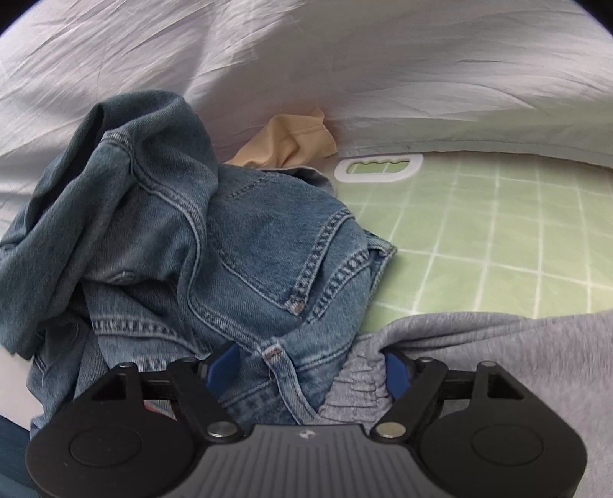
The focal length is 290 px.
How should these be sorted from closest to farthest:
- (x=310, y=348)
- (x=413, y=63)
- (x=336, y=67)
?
(x=310, y=348) → (x=413, y=63) → (x=336, y=67)

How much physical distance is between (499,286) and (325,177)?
0.619ft

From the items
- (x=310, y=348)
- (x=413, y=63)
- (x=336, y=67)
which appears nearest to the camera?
(x=310, y=348)

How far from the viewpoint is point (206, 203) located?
0.580 feet

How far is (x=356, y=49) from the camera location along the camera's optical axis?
183 millimetres

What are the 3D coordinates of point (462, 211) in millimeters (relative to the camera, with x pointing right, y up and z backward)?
(117, 53, -191)

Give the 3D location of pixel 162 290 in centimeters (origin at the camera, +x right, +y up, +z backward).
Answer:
(-9.4, -0.5, -16.8)

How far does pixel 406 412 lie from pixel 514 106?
0.220 m

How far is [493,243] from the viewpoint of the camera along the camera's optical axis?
6.50 inches

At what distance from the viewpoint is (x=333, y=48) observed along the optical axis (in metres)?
0.185

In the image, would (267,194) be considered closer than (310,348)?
No

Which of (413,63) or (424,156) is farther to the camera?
(424,156)

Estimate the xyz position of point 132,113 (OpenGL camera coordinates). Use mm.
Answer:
(-119, 114, -143)

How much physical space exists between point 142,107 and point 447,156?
10.27 inches

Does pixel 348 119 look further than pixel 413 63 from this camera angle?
Yes

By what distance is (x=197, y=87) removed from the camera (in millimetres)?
242

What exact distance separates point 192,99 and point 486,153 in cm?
31.0

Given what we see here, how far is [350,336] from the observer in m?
0.154

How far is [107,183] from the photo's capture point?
12.4 centimetres

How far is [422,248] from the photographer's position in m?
0.192

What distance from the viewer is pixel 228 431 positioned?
0.060 meters

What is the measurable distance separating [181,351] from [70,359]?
110 millimetres

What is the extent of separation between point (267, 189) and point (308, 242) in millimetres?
81
